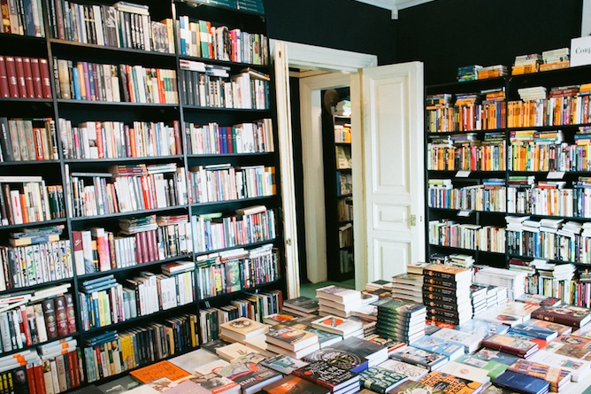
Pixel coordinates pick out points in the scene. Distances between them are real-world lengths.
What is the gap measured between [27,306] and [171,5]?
2.23 m

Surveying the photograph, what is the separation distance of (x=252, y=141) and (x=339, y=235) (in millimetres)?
3149

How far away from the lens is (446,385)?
2.00 metres

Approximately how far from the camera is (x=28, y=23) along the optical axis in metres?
3.19

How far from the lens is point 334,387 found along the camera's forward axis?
1966 millimetres

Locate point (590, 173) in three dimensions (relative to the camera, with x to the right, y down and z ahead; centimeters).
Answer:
(250, -19, 422)

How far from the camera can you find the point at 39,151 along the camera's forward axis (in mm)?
3228

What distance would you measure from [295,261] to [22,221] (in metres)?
2.09

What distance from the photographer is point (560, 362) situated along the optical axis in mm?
2139

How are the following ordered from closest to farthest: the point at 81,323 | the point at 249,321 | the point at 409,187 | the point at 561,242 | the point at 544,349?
the point at 544,349, the point at 249,321, the point at 81,323, the point at 561,242, the point at 409,187

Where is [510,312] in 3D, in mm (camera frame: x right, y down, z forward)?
(1205, 642, 2763)

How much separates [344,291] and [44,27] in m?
2.37

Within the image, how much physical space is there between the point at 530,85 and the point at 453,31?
1.04 m

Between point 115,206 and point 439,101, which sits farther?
point 439,101

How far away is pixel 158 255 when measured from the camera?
12.3 feet

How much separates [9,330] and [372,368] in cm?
220

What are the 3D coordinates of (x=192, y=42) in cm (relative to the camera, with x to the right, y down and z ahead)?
(-75, -112, 392)

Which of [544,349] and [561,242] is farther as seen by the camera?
[561,242]

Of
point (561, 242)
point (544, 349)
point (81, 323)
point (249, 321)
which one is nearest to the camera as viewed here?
point (544, 349)

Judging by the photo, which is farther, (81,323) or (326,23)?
(326,23)

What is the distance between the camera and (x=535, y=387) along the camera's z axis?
75.5 inches

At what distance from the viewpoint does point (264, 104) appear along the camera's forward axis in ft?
14.1

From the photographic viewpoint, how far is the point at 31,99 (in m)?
3.19
